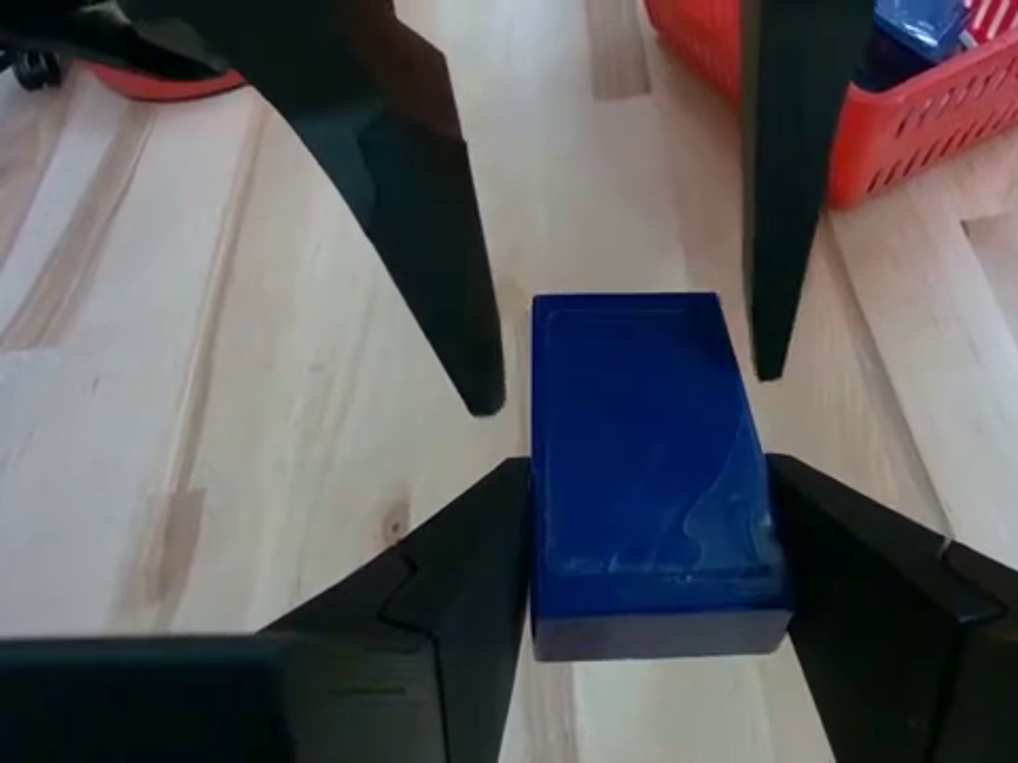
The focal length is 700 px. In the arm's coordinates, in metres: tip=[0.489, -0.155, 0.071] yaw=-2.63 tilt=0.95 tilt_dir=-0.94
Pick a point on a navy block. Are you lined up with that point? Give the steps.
Navy block: pixel (650, 467)
Where the gripper would land if lowered vertically: (662, 493)
Offset right in the image ~ 0.000 m
Offset up in the image ~ -0.001 m
Image right, in the arm's axes = (cos(yaw), sin(yaw)) = (cos(-2.63), sin(-2.63)) = (-0.872, -0.490)
Image up, in the arm's axes = (-sin(yaw), cos(yaw)) = (0.490, -0.872)
Move = offset right * image right + offset up * image up = 0.000 * (-0.872, -0.490) + (-0.001) * (0.490, -0.872) = (0.000, 0.001) m
Target = tip + move = (0.489, -0.155) + (0.000, 0.001) = (0.489, -0.154) m
Distance to move = sqrt(0.000**2 + 0.001**2) = 0.001 m
Lined up (within 0.02 m)? 0.001 < 0.02, so yes
